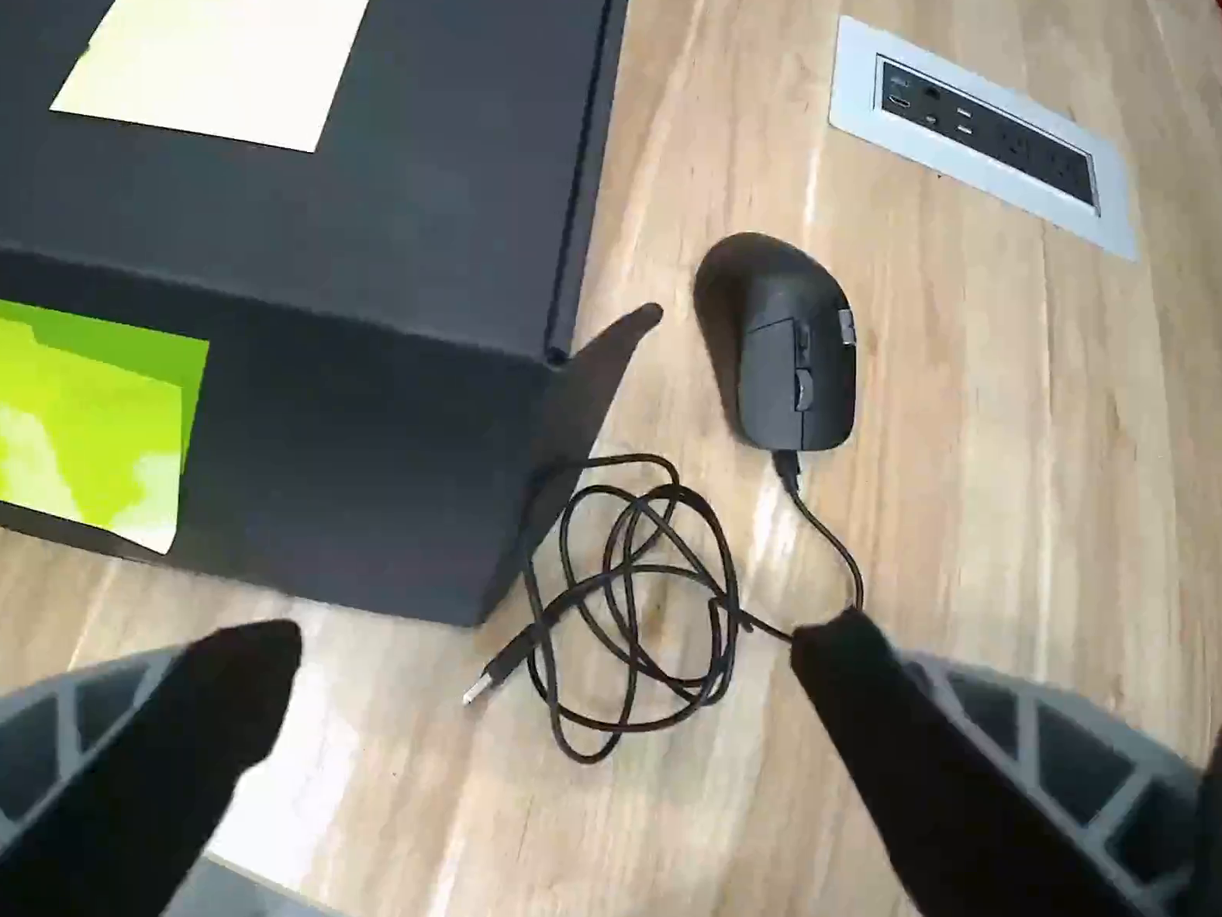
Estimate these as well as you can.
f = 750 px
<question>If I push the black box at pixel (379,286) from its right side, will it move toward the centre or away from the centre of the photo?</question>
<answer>away from the centre</answer>
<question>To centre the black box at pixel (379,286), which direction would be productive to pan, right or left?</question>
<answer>left</answer>
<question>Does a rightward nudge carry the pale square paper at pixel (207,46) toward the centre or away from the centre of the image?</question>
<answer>toward the centre</answer>
